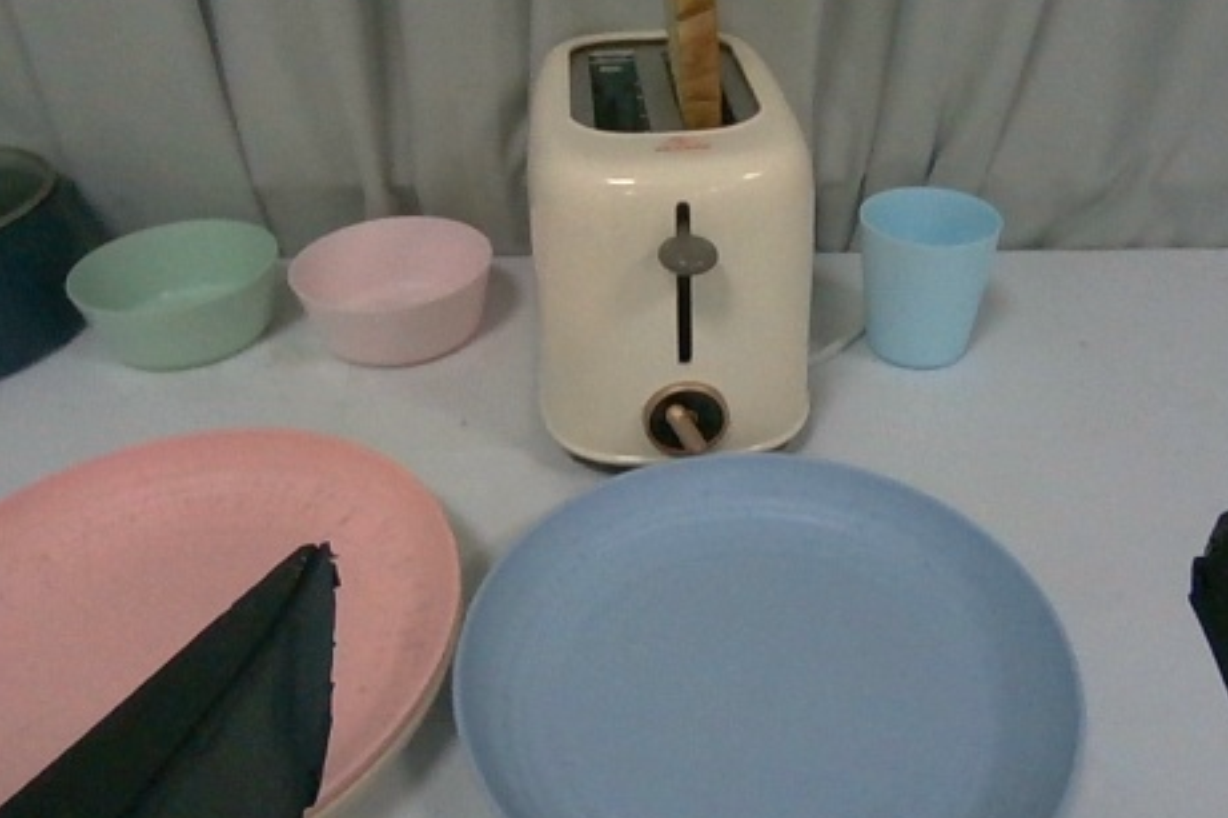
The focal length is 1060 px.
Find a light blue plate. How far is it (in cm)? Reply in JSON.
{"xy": [771, 699], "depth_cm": 39.7}
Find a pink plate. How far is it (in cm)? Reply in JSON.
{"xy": [11, 635], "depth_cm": 42.6}
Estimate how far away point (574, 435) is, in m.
0.51
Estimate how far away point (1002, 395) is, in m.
0.58
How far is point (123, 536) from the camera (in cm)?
47.4
